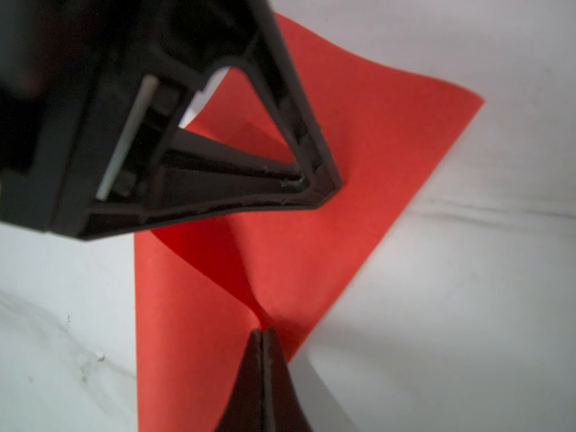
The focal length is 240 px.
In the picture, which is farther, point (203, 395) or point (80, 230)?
point (203, 395)

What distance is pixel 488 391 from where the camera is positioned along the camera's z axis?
0.086m

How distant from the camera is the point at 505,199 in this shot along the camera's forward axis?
0.088 m

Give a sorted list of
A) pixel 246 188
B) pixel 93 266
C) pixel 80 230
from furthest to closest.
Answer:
pixel 93 266
pixel 246 188
pixel 80 230

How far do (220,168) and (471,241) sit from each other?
0.088 meters

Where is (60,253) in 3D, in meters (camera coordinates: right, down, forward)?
(-0.134, 0.021, 0.128)

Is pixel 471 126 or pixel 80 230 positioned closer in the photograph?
pixel 80 230

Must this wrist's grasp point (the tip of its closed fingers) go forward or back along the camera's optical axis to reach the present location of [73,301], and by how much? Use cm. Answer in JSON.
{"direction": "forward", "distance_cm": 2.7}

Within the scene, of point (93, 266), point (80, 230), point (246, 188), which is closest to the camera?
point (80, 230)

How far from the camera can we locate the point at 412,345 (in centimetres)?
9.1

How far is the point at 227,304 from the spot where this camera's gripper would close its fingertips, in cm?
1.9

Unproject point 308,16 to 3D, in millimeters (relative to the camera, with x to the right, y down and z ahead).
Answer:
(9, -84, 106)

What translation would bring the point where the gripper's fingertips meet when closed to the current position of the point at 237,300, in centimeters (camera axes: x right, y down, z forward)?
(-1.0, -1.2, 0.7)

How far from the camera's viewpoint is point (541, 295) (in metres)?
0.085

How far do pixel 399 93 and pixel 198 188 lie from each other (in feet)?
0.269

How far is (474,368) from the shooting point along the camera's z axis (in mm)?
87

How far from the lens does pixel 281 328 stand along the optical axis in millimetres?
99

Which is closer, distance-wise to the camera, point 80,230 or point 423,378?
point 80,230

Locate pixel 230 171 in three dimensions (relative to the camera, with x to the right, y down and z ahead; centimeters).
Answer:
(-2.0, -1.4, 8.0)

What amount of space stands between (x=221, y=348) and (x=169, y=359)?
1.00 inches

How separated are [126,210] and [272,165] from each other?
0.050 meters

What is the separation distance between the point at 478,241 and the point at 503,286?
0.014m

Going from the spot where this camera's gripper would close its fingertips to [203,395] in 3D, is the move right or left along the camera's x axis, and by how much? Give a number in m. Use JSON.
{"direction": "left", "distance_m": 0.025}

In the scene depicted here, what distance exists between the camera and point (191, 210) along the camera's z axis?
6.5cm

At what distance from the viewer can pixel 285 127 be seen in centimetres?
5.6

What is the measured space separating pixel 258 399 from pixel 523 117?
0.381ft

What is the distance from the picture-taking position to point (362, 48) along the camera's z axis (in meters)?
0.100
